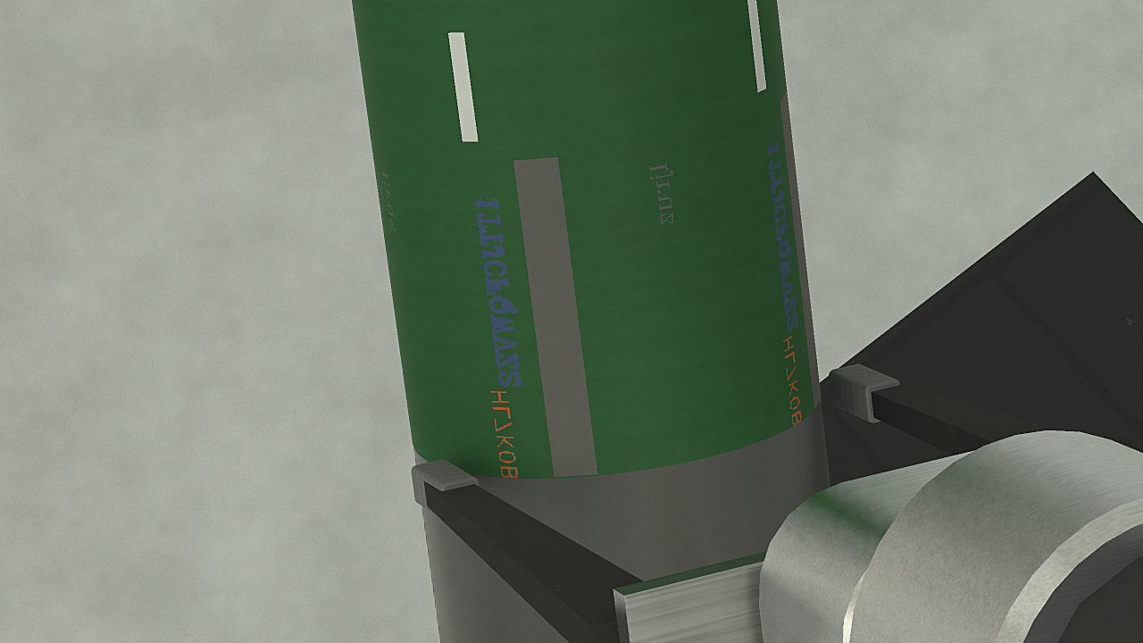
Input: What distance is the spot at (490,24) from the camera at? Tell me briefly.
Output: About 79.4 cm.
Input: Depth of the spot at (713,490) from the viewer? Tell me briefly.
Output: It's roughly 81.9 cm from the lens.
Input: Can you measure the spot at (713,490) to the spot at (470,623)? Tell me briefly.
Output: 6.2 cm or so.
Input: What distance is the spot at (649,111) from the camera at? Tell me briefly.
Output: 79.8 cm from the camera.
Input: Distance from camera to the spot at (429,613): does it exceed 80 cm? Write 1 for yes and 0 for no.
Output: 1
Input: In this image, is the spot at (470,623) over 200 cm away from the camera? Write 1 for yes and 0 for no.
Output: 0
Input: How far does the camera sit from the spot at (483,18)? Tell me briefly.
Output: Maybe 79.4 cm.
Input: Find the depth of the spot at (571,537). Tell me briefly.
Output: The camera is 81.8 cm from the spot at (571,537).
